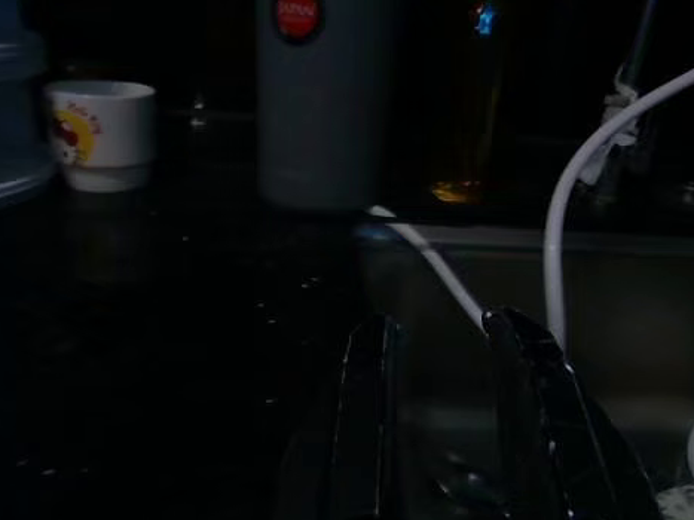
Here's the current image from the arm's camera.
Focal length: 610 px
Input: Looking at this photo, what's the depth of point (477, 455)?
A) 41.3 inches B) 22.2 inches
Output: B)
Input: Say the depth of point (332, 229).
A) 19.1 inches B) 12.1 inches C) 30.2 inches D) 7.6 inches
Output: A)
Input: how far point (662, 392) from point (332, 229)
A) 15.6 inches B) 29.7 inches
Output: A)
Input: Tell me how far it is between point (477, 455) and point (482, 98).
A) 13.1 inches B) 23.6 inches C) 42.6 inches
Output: A)
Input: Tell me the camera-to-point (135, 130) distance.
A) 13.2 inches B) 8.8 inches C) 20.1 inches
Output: C)
